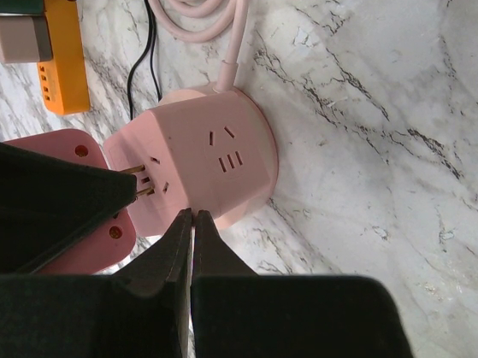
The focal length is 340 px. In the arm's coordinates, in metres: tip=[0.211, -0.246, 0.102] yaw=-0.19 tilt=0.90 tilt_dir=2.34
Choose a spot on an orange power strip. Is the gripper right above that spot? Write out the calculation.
Orange power strip: pixel (63, 77)
Going straight down, the gripper lands at: (230, 201)
Error right in the image ≈ -0.263 m
Error up in the image ≈ 0.033 m
Image right, in the arm's axes = (cos(yaw), sin(yaw)) = (cos(-0.19), sin(-0.19)) = (0.982, -0.189)
Image up, in the arm's axes = (-sin(yaw), cos(yaw)) = (0.189, 0.982)
Move = error right * image right + error up * image up = -0.263 * (0.982, -0.189) + 0.033 * (0.189, 0.982) = (-0.252, 0.082) m
Goal = tip + move = (0.211, -0.246) + (-0.252, 0.082) = (-0.041, -0.164) m
Distance to move = sqrt((-0.252)^2 + 0.082^2) = 0.265 m
Lined up (within 0.02 m)? 0.265 >= 0.02, so no
